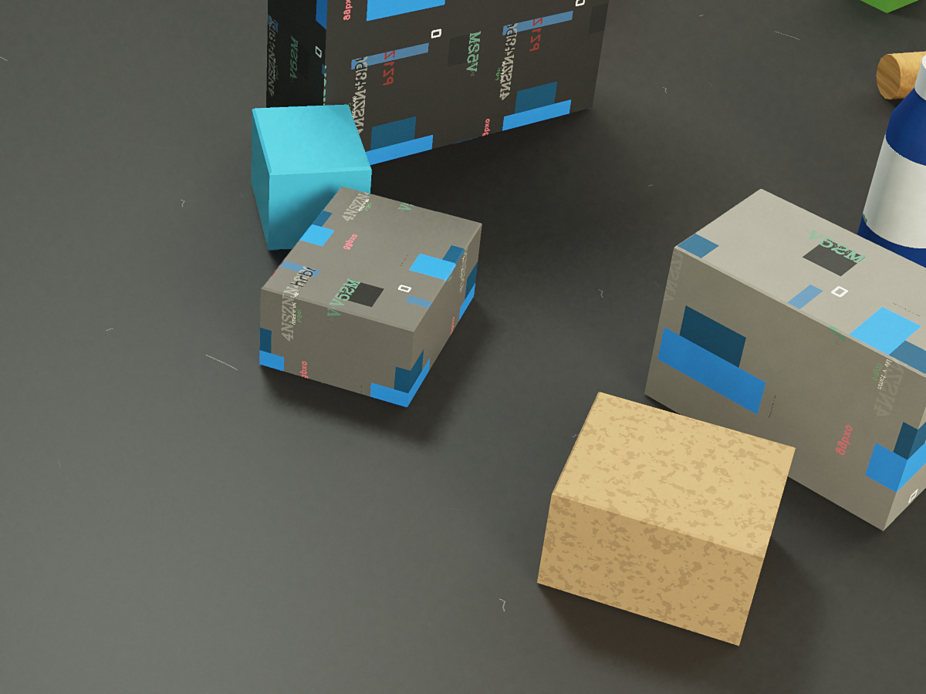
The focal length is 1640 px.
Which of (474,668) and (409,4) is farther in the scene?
(409,4)

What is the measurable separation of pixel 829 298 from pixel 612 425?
0.10 meters

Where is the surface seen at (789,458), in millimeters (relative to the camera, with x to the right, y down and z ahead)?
(118, 40, 594)

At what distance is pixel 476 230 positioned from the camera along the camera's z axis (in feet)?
2.31

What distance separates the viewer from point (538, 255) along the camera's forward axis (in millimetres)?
763

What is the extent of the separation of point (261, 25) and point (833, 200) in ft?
1.09

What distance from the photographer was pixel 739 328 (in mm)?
638

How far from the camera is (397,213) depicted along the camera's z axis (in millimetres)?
707

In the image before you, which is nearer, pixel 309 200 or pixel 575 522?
pixel 575 522

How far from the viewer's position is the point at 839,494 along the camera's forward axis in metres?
0.64

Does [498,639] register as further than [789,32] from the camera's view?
No

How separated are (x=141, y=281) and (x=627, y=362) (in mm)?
215

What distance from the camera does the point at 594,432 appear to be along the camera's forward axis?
0.60 meters

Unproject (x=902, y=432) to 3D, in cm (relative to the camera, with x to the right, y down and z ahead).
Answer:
(16.3, 3.2, 60.7)

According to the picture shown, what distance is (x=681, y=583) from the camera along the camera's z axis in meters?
0.57

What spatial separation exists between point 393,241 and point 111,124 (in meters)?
0.21

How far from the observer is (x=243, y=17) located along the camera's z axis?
3.029 feet
